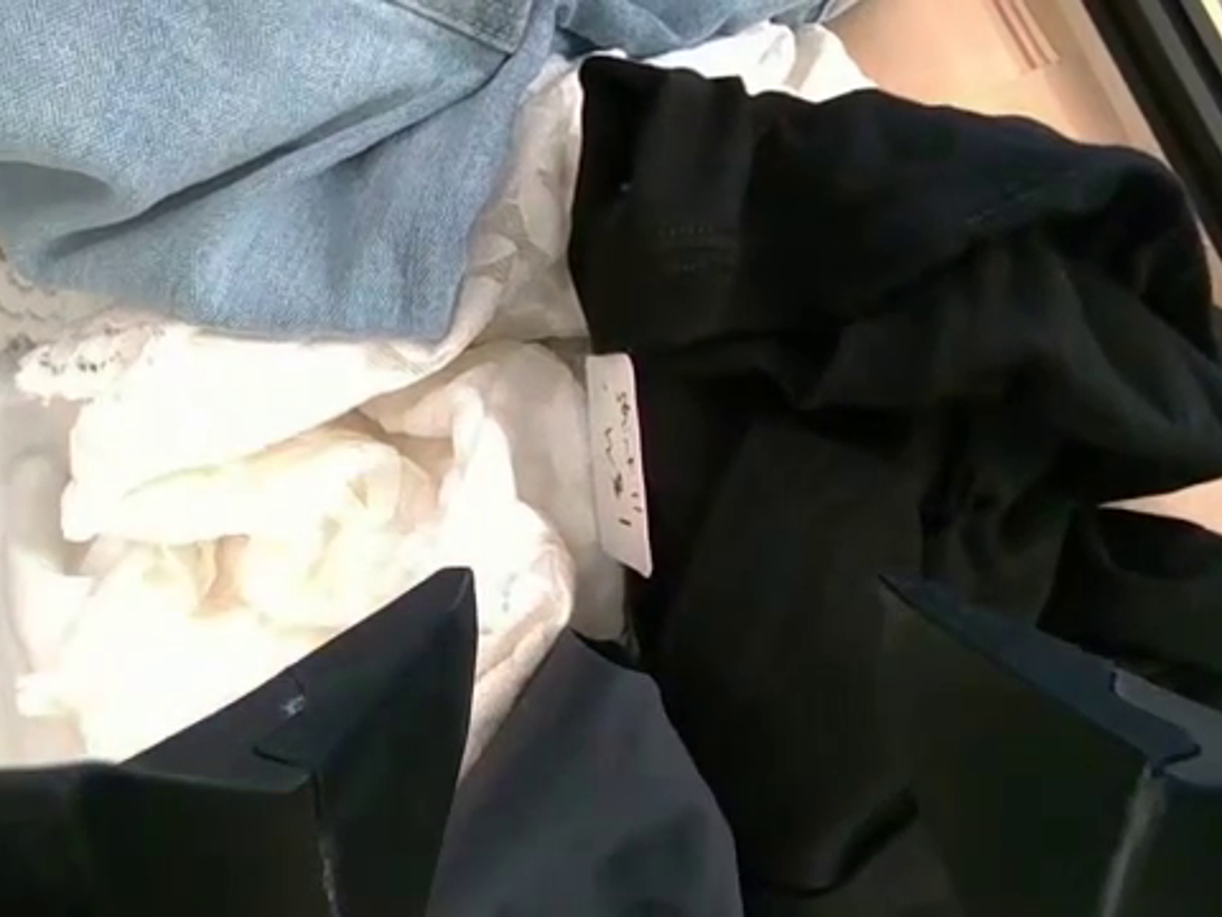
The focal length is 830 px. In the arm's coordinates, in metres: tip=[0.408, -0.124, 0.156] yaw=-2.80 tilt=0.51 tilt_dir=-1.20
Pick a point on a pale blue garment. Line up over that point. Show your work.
Pale blue garment: at (217, 156)
Spot straight below the gripper: (662, 592)
Offset right in the picture ≈ -0.094 m
Offset up in the picture ≈ 0.091 m
Picture right, in the arm's axes = (cos(yaw), sin(yaw)) = (cos(-2.80), sin(-2.80)) = (-0.942, -0.335)
Picture up, in the arm's axes = (-sin(yaw), cos(yaw)) = (0.335, -0.942)
Move = offset right · picture right + offset up · picture up = -0.094 · (-0.942, -0.335) + 0.091 · (0.335, -0.942) = (0.119, -0.054) m
Goal = tip + move = (0.408, -0.124) + (0.119, -0.054) = (0.527, -0.178) m
Distance to move = √(0.119² + (-0.054)²) = 0.131 m
Lined up before moving (within 0.02 m)? 0.131 ≥ 0.02, so no
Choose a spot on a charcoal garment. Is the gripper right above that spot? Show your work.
Charcoal garment: at (894, 278)
Spot straight below the gripper: (662, 592)
Offset right in the picture ≈ 0.051 m
Offset up in the picture ≈ 0.068 m
Picture right, in the arm's axes = (cos(yaw), sin(yaw)) = (cos(-2.80), sin(-2.80)) = (-0.942, -0.335)
Picture up, in the arm's axes = (-sin(yaw), cos(yaw)) = (0.335, -0.942)
Move = offset right · picture right + offset up · picture up = 0.051 · (-0.942, -0.335) + 0.068 · (0.335, -0.942) = (-0.025, -0.081) m
Goal = tip + move = (0.408, -0.124) + (-0.025, -0.081) = (0.383, -0.205) m
Distance to move = √((-0.025)² + (-0.081)²) = 0.085 m
Lined up (within 0.02 m)? 0.085 ≥ 0.02, so no
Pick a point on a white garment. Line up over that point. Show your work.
White garment: at (301, 472)
Spot straight below the gripper: (662, 592)
Offset right in the picture ≈ -0.090 m
Offset up in the picture ≈ 0.030 m
Picture right, in the arm's axes = (cos(yaw), sin(yaw)) = (cos(-2.80), sin(-2.80)) = (-0.942, -0.335)
Picture up, in the arm's axes = (-sin(yaw), cos(yaw)) = (0.335, -0.942)
Move = offset right · picture right + offset up · picture up = -0.090 · (-0.942, -0.335) + 0.030 · (0.335, -0.942) = (0.095, 0.002) m
Goal = tip + move = (0.408, -0.124) + (0.095, 0.002) = (0.503, -0.122) m
Distance to move = √(0.095² + 0.002²) = 0.095 m
Lined up before moving (within 0.02 m)? 0.095 ≥ 0.02, so no
